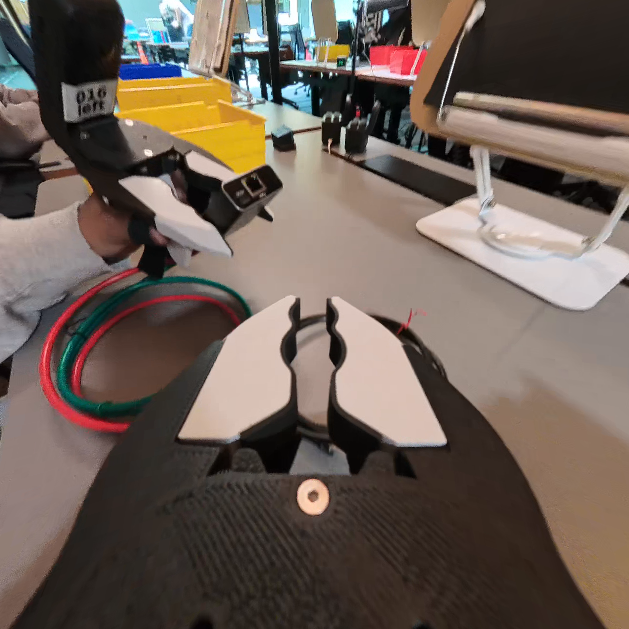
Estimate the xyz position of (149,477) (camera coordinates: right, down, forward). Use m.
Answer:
(-0.035, 0.035, 0.056)

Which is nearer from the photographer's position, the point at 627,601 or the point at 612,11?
the point at 627,601

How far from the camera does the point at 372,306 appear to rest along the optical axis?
0.28m

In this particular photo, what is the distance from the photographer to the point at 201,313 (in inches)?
11.05

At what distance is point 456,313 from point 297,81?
10.879ft

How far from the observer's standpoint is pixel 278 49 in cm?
128.9

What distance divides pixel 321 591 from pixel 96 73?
0.960 ft

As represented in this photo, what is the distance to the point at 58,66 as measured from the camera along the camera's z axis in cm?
16.5

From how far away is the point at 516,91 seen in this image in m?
0.24

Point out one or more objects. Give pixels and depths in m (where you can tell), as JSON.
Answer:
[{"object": "switch", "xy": [238, 201], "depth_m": 0.177}, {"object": "black cord", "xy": [418, 343]}]

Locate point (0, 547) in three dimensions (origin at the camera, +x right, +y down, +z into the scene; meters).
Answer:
(-0.182, 0.135, 0.153)

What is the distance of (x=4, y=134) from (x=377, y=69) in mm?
2315

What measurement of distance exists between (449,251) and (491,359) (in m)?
0.17

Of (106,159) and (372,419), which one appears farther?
(106,159)

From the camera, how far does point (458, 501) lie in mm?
54

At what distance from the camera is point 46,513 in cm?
16.4

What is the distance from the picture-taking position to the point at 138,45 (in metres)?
3.39

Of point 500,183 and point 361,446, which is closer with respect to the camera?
point 361,446
